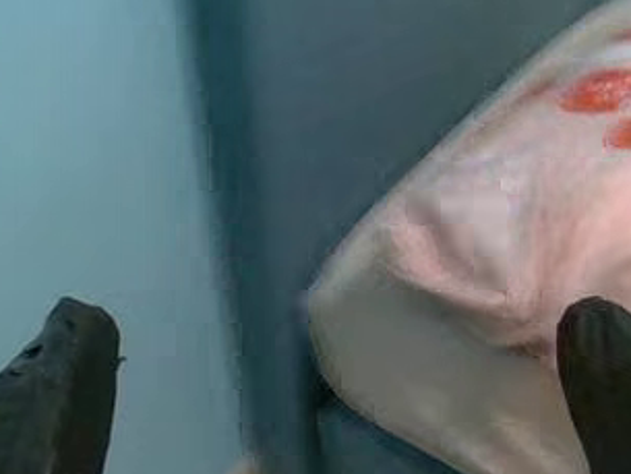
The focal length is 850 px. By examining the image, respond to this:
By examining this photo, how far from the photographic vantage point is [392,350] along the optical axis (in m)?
0.811

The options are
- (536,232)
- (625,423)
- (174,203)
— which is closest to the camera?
(625,423)

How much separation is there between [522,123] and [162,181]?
0.346m

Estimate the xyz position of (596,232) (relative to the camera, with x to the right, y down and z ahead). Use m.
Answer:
(0.206, -0.003, 0.645)

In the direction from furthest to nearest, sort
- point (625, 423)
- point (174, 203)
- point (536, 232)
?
point (174, 203), point (536, 232), point (625, 423)

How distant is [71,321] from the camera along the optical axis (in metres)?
0.095

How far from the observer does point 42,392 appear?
0.263 feet

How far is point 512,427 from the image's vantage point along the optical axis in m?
0.746

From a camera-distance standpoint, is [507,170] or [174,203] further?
[174,203]

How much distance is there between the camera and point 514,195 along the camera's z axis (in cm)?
70.1

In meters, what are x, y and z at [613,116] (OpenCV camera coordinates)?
(0.250, -0.100, 0.739)

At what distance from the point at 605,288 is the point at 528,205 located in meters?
0.094

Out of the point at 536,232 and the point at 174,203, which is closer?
the point at 536,232

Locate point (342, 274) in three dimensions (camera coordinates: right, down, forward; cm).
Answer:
(2.7, 3.8, 85.8)

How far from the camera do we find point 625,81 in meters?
0.787

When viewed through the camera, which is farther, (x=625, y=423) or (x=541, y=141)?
(x=541, y=141)

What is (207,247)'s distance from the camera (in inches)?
36.35

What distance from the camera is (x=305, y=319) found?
90.7cm

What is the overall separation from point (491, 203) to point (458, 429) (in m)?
0.223

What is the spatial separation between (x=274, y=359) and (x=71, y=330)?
0.853 m

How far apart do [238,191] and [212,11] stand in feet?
0.590

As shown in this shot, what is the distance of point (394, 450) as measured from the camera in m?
0.908

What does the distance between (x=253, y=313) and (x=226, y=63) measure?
283 millimetres
